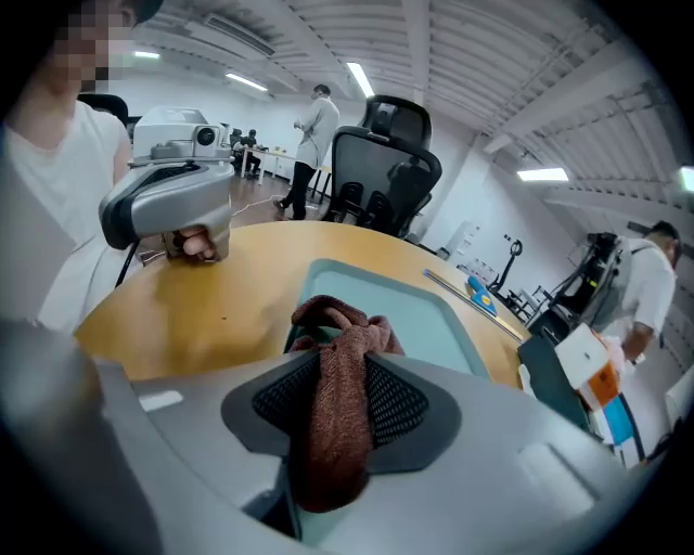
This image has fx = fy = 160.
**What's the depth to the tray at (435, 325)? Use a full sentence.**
In this image, the depth of the tray at (435, 325) is roughly 21.8 cm.

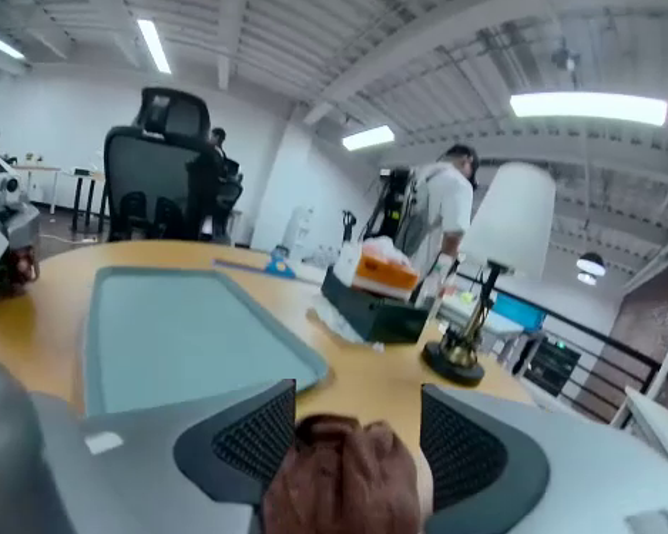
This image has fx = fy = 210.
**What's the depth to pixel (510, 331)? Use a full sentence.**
In this image, the depth of pixel (510, 331) is roughly 91.4 cm.

